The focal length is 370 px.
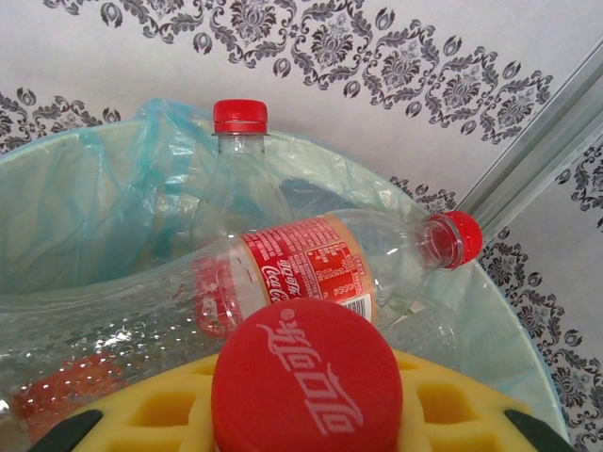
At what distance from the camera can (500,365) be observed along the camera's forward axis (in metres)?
0.189

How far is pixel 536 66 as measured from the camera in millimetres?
299

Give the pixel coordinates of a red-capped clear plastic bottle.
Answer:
(307, 379)

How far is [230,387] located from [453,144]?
0.346m

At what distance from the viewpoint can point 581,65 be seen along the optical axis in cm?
30.0

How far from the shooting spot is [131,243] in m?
0.222

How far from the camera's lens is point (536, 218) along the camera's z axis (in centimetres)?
35.3

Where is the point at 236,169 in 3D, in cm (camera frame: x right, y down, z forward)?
(-3.8, -3.5, 21.4)

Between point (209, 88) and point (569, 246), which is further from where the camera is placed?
point (569, 246)

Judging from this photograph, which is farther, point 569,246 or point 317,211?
point 569,246

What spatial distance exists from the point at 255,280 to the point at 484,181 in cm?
31.9

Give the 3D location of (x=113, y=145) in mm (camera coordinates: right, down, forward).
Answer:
(-95, -43, 187)

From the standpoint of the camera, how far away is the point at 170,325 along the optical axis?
0.143 m

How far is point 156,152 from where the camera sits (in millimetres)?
203

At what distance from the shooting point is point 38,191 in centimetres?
16.4

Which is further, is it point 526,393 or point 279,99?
point 279,99

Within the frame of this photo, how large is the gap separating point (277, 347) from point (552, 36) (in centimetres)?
33.9

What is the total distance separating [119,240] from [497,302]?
0.705ft
